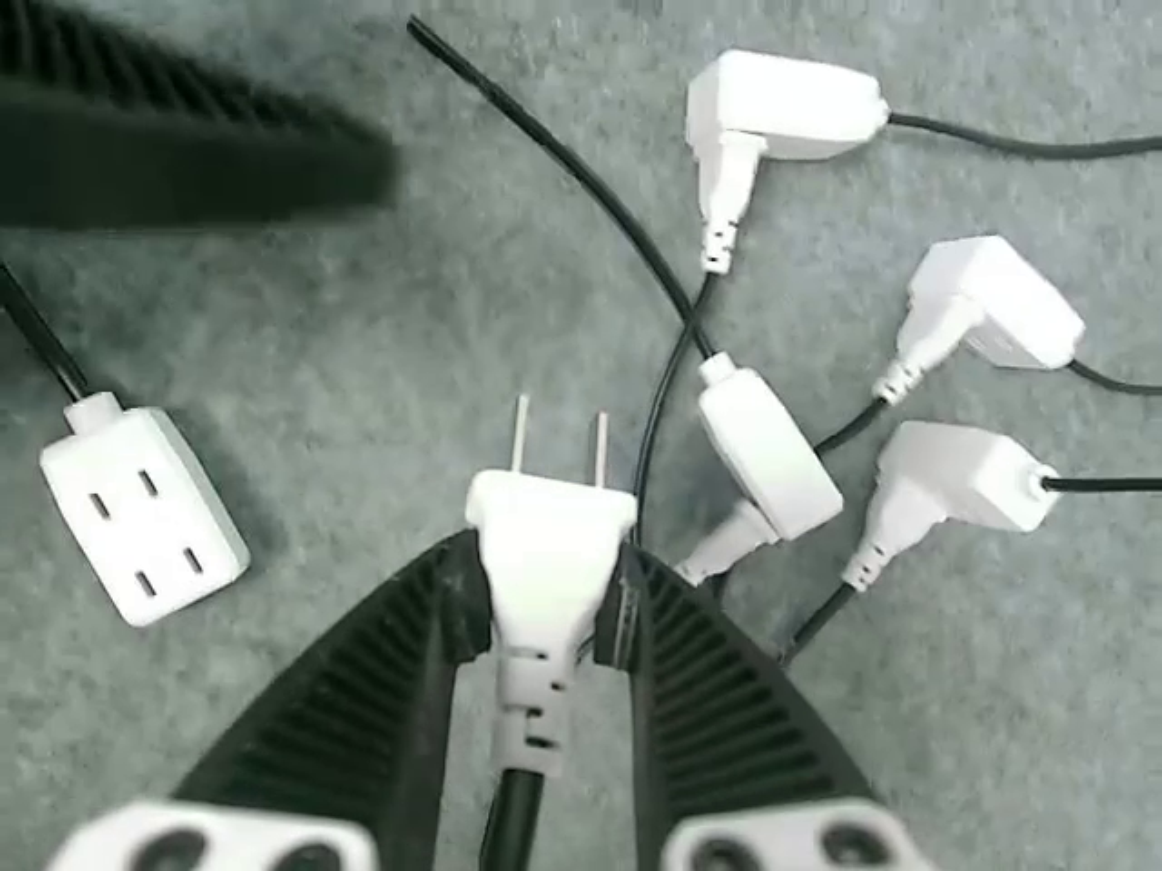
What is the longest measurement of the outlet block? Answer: The longest side of the outlet block is approximately 5.8 cm.
